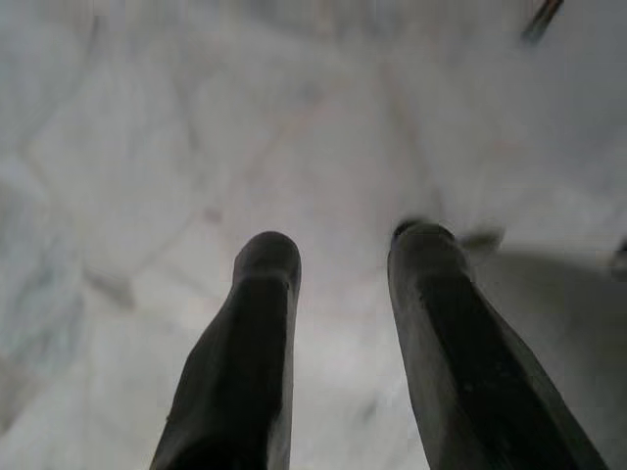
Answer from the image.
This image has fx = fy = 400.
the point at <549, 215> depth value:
57.0 centimeters
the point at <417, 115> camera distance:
58.7 centimeters
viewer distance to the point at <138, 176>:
64.2 centimeters
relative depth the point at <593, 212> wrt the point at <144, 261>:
-9.0 centimeters
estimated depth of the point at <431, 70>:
57.9 centimeters
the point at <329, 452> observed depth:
64.9 centimeters
